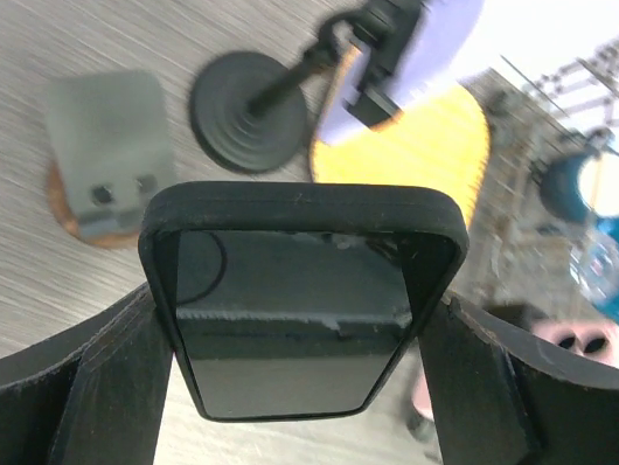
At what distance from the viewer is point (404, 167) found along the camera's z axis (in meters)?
0.48

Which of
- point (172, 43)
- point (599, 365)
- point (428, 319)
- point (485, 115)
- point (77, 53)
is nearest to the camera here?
point (599, 365)

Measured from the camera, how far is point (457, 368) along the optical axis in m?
0.11

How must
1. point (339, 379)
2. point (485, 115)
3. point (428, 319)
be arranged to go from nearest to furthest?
point (428, 319) < point (339, 379) < point (485, 115)

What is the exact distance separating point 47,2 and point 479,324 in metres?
0.39

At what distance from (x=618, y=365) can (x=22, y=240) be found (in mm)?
392

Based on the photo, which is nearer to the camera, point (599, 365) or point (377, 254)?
point (599, 365)

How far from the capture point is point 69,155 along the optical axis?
0.867 feet

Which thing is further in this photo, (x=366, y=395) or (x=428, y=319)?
(x=366, y=395)

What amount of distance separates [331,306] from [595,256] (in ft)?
1.33

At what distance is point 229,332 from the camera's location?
126 millimetres

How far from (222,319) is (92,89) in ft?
0.63

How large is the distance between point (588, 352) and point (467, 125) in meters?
0.31

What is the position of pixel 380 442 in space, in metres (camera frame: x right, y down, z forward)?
(0.071, 0.210, 0.460)

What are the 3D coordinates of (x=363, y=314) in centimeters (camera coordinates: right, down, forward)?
(1.4, 2.2, 12.2)

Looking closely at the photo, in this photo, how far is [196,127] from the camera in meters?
0.38

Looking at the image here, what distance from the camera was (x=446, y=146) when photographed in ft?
1.66

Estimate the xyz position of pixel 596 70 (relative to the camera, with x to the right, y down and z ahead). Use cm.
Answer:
(28.3, -16.0, 44.7)

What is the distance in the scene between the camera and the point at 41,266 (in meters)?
0.34

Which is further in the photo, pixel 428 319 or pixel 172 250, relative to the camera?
pixel 428 319

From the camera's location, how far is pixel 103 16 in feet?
1.19

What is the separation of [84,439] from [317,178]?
35.3cm

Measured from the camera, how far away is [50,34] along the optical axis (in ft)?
1.13
